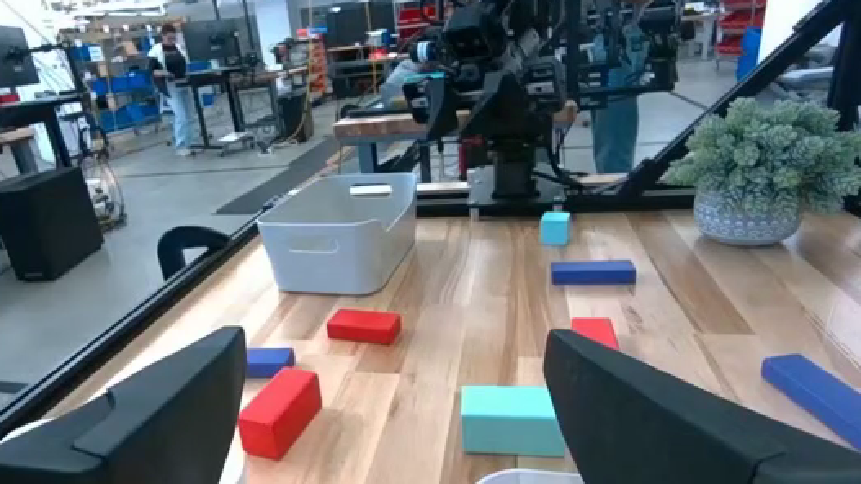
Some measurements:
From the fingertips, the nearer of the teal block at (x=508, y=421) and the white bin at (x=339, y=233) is the teal block.
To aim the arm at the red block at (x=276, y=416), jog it 6.4 centimeters to the left and 15.5 centimeters down.
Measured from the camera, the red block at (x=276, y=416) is 34.3 centimeters away.
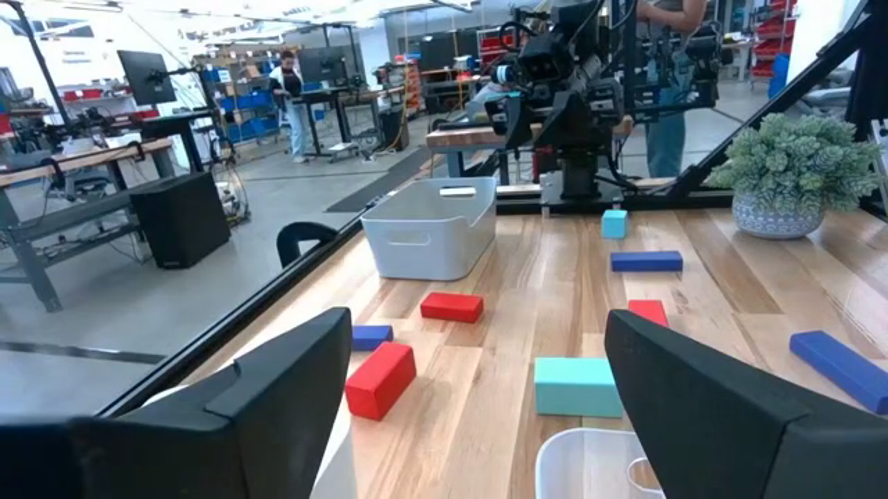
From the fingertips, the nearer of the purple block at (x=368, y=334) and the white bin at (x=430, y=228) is the purple block.
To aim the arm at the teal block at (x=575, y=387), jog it 8.0 centimeters to the right and 14.2 centimeters down.
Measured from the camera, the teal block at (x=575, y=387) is 31.7 centimeters away.
